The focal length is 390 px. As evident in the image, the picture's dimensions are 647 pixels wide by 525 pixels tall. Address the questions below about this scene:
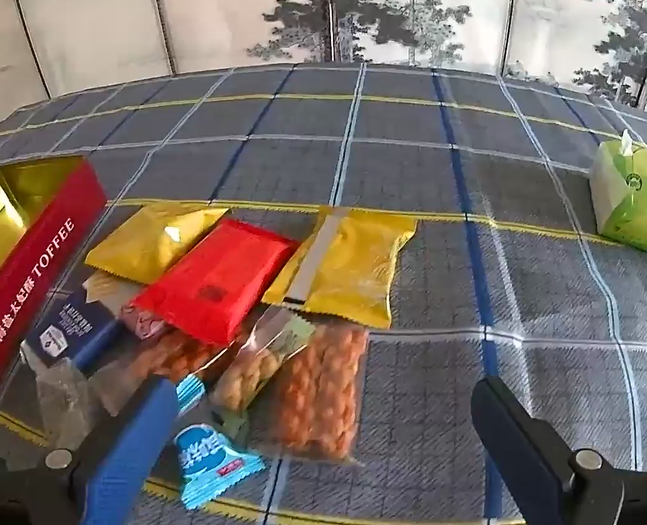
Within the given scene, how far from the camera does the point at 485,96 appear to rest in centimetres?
45.1

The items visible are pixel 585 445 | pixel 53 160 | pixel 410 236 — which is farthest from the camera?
pixel 53 160

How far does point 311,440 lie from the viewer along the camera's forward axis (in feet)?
0.539

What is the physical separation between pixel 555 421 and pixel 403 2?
988mm

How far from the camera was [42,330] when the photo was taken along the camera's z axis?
0.690ft

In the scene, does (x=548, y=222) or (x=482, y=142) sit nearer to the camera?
(x=548, y=222)

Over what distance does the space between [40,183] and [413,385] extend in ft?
1.332

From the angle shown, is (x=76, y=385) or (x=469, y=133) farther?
(x=469, y=133)

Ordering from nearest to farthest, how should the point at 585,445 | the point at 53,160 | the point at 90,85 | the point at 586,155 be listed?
the point at 585,445 < the point at 53,160 < the point at 586,155 < the point at 90,85

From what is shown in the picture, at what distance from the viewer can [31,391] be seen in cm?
19.5

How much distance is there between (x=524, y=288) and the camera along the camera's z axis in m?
0.235

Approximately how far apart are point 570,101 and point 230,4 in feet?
2.819

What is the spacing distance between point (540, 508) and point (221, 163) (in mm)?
359

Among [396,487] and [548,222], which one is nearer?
[396,487]

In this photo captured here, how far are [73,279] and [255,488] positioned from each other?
215 mm

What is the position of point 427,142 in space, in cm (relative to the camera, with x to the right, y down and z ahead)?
(10.4, -12.1, 36.6)

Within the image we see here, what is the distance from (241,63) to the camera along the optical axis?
0.987 metres

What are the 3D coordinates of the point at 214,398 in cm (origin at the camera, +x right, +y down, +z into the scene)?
(-5.5, 6.9, 18.2)

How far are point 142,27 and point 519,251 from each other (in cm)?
115.8

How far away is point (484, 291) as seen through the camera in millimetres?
236

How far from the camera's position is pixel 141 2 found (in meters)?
0.841

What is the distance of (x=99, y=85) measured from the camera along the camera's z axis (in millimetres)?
1021

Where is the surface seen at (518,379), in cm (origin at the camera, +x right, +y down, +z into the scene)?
(11.0, 6.5, 19.2)
